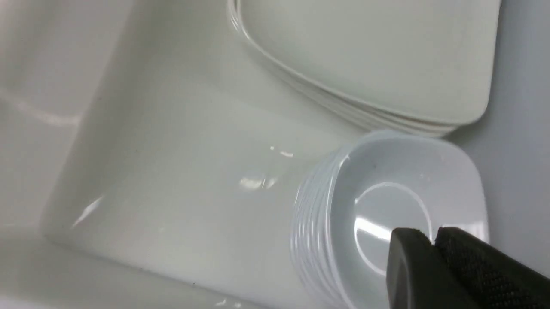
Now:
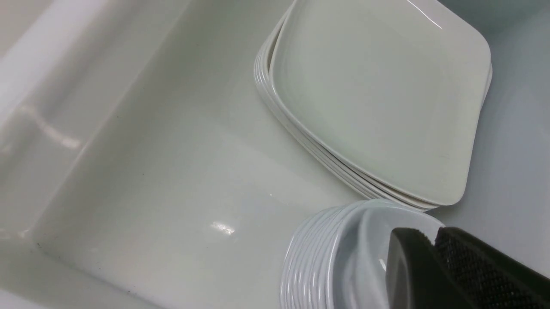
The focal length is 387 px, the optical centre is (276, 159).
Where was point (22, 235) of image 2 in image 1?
[29, 230]
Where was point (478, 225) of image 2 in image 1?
[509, 139]
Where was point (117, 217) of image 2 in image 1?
[116, 198]
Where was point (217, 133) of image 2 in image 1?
[204, 94]
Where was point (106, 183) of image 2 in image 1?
[99, 166]
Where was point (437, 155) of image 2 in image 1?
[452, 69]
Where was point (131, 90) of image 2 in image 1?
[106, 67]
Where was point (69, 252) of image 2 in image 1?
[77, 238]
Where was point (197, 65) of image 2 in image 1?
[171, 26]
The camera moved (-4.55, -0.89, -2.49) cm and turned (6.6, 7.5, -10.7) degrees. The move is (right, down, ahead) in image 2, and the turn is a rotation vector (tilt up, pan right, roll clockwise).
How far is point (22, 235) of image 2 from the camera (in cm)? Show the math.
Same point in image 1: (29, 230)
Lens distortion: small
Without the rotation = (29, 230) rotated by (-6.6, -7.5, 10.7) degrees = (-71, 228)
Parallax in x = -71 - 22 = -93 px
Pixels from centre = -71 - 276 = -347 px
Depth = (focal length * move right - pixels from centre * move ahead) / parallax = (387 * (-4.55) - (-347) * (-2.49)) / (-93) = (-1760.85 - 864.03) / (-93) = -2624.88 / (-93) = 28.2 cm
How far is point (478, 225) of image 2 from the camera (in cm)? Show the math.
Same point in image 1: (509, 139)
Lens distortion: small
Without the rotation = (509, 139) rotated by (-6.6, -7.5, 10.7) degrees = (442, 220)
Parallax in x = 442 - 478 = -36 px
Pixels from centre = 442 - 276 = 166 px
Depth = (focal length * move right - pixels from centre * move ahead) / parallax = (387 * (-4.55) - 166 * (-2.49)) / (-36) = (-1760.85 - (-413.34)) / (-36) = -1347.51 / (-36) = 37.4 cm
